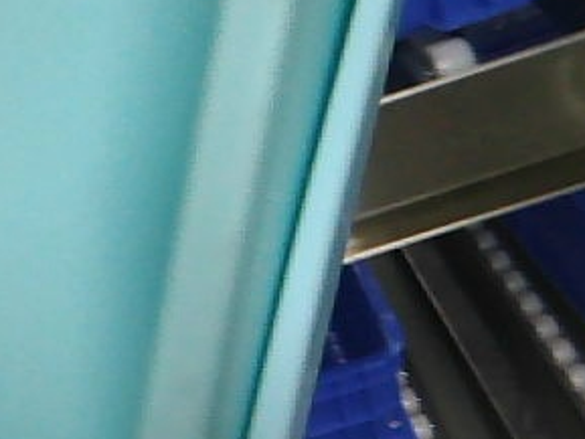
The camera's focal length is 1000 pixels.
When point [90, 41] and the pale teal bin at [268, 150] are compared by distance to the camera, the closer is the pale teal bin at [268, 150].
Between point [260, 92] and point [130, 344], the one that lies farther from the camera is point [130, 344].
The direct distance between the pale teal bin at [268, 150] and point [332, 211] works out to 0.013m.
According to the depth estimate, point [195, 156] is 0.111m from the camera.
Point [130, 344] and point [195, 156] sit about 0.070m from each other.
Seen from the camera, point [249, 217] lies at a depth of 0.113m.
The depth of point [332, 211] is 0.121m.
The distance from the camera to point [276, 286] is 0.119m.
